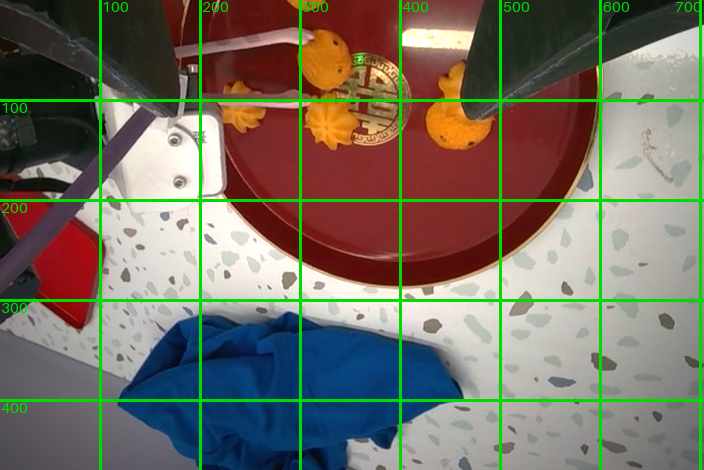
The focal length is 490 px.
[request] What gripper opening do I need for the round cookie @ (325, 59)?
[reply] 3.8cm
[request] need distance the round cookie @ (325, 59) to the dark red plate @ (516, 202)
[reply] 17.2cm
